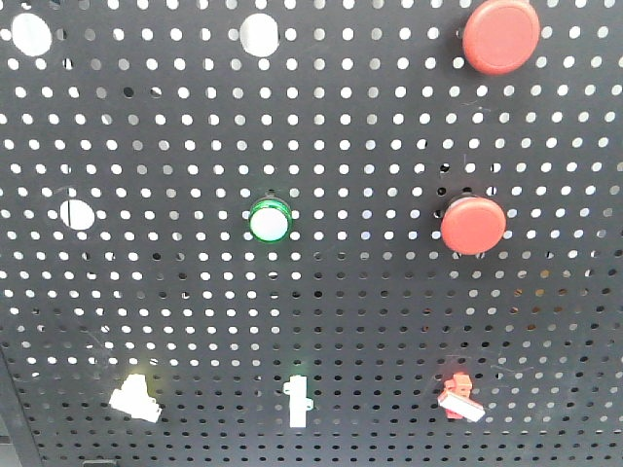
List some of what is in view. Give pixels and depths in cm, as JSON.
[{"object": "green illuminated round button", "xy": [270, 219], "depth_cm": 30.2}, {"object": "black perforated pegboard panel", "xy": [234, 233], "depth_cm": 32.1}]
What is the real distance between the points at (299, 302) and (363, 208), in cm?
8.5
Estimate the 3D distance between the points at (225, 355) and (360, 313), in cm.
10.9
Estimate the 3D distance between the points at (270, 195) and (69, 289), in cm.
16.4
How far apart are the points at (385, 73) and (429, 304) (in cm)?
16.5
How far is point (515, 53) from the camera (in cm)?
25.1
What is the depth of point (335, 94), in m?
0.28
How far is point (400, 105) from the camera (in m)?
0.28
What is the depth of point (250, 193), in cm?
30.8
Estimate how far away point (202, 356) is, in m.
0.37
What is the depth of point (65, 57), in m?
0.27
